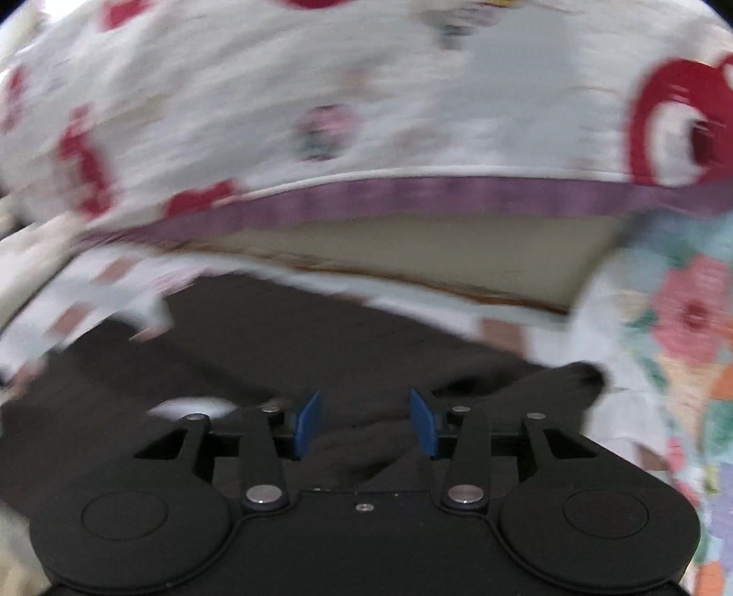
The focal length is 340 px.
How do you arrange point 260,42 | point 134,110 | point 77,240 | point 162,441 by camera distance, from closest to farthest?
point 162,441, point 260,42, point 134,110, point 77,240

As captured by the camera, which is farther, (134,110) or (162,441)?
(134,110)

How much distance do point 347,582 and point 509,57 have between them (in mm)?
385

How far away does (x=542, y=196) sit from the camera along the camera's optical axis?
1.004 ft

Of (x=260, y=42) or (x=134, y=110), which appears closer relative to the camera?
(x=260, y=42)

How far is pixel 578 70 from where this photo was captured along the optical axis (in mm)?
221

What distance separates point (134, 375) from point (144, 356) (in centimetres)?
3.0

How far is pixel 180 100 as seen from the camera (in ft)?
1.146

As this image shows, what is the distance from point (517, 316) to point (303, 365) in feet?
0.917

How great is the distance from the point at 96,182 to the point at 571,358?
82.8 cm

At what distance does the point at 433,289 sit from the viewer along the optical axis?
453 mm

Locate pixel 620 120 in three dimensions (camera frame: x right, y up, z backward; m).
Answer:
(0.250, 0.197, -0.226)

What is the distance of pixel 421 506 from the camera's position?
5.6 centimetres

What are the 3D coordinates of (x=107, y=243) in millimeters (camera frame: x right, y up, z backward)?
(-515, 156, -543)

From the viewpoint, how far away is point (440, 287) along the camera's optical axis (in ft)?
1.495

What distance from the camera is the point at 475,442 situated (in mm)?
78

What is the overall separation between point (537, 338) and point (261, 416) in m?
0.391

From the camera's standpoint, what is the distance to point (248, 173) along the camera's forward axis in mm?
406

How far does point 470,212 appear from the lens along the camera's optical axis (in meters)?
0.350

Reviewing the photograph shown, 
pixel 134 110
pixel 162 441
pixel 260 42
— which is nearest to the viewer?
pixel 162 441

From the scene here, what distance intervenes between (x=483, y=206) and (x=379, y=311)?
6.40 inches

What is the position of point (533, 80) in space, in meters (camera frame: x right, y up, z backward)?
(0.165, 0.235, -0.248)

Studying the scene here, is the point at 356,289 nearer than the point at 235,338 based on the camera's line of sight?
No
